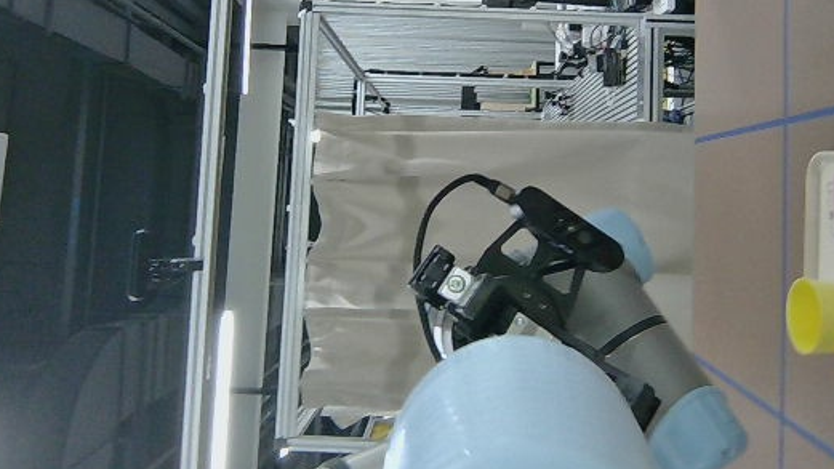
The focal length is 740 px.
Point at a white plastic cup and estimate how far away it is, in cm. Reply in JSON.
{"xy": [516, 436], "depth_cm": 12.9}
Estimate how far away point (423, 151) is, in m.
1.985
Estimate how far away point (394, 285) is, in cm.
197.6
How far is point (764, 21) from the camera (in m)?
1.103
